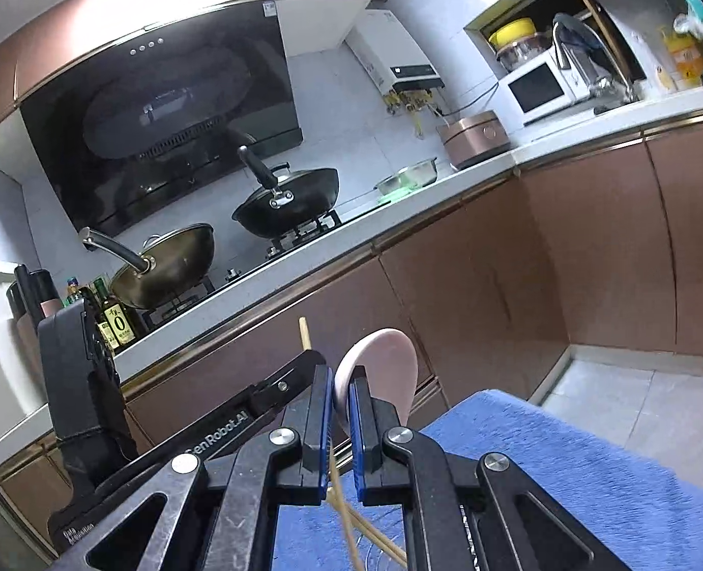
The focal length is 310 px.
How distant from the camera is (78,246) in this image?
78.1 centimetres

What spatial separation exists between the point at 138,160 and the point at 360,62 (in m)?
1.114

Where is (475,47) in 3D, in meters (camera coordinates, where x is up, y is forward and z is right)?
(1.160, 1.100, 0.615)

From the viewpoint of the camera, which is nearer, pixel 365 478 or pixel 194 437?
pixel 365 478

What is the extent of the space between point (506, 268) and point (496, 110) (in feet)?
3.204

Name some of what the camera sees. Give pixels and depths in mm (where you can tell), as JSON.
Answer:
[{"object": "towel", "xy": [572, 490], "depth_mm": 219}, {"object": "pink spoon", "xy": [386, 363], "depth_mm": 129}, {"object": "clear holder", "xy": [383, 567]}]

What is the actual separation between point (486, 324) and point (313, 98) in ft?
3.710

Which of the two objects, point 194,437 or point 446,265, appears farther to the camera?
point 446,265

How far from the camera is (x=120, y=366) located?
41.3 cm

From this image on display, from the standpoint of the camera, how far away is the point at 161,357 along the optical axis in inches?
17.57

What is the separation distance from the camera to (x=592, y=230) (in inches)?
27.80

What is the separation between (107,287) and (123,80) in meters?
0.636

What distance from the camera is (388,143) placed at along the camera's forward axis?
1318mm

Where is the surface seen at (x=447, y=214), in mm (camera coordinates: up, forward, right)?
(167, 704, 228)

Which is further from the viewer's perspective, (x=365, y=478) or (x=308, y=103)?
(x=308, y=103)

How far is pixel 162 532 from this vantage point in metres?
0.039

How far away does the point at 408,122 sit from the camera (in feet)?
4.472

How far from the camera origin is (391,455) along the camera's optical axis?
74mm
